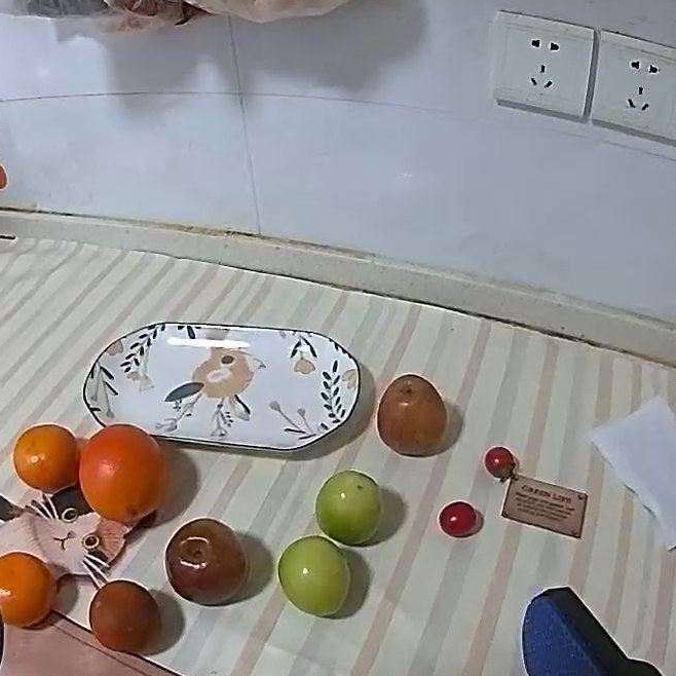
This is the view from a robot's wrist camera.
true length of the oval floral plate at (x=255, y=387) ... 0.28 metres
distance from camera to the oval floral plate at (x=255, y=387) ... 0.64 metres
line length the small red fruit at (x=460, y=518) to the oval floral plate at (x=255, y=387) ... 0.25 metres
